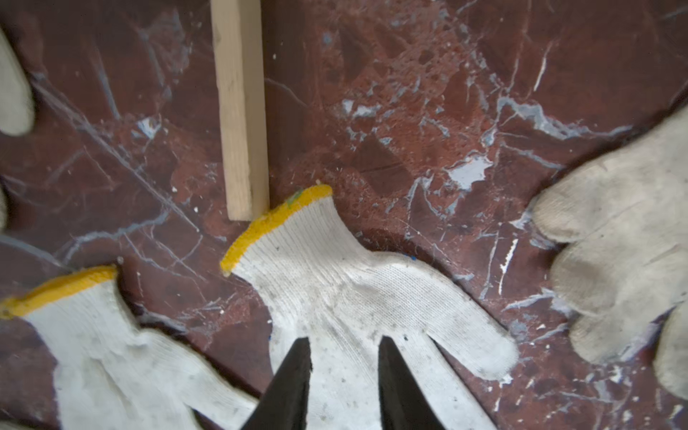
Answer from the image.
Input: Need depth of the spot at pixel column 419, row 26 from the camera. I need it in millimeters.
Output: The spot at pixel column 419, row 26 sits about 113mm away.
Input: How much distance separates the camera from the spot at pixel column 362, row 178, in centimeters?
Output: 12.9cm, roughly.
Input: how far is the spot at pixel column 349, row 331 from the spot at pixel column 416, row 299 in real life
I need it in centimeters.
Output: ~4.2cm
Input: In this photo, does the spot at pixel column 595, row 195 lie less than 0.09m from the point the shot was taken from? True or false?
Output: false
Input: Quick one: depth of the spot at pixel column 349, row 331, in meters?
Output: The spot at pixel column 349, row 331 sits about 0.140m away.
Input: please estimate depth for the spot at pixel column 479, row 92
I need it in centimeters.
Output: 11.8cm, roughly.
